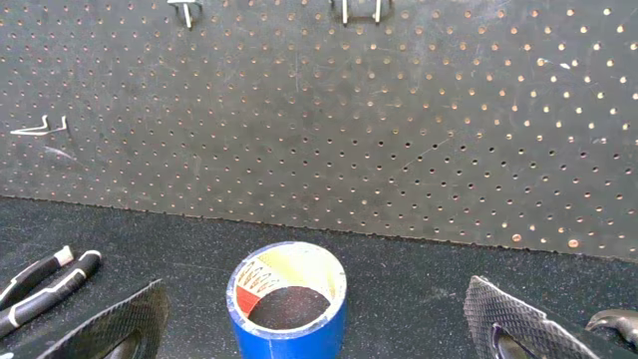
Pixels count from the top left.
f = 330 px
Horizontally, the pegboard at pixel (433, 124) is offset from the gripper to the right.
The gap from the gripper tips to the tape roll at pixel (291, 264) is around 19.8 centimetres.
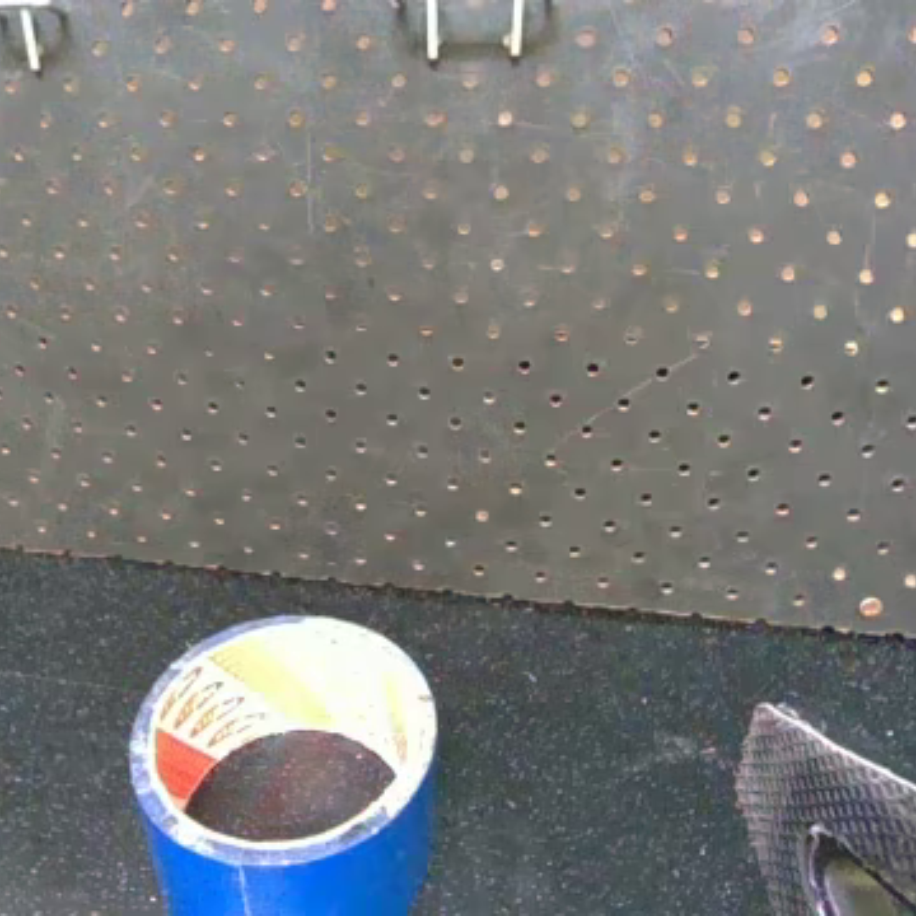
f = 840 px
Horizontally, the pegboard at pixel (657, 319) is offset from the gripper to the right.
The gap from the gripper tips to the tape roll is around 21.3 centimetres.
